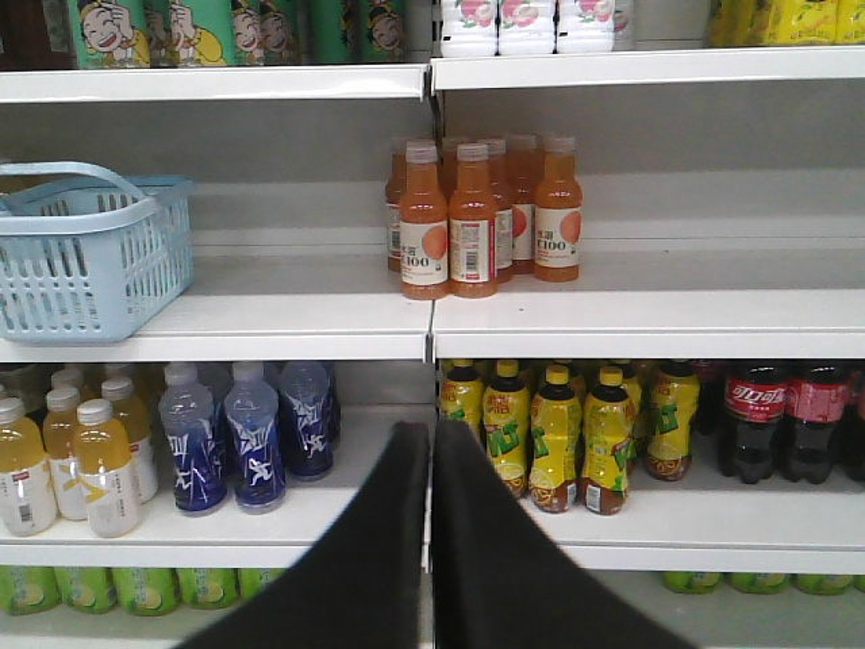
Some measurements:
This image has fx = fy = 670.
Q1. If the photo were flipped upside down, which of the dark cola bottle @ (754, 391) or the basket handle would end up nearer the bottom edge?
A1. the basket handle

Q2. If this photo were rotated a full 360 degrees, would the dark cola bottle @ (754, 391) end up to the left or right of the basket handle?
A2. right

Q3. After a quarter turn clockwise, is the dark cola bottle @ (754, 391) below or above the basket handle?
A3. below

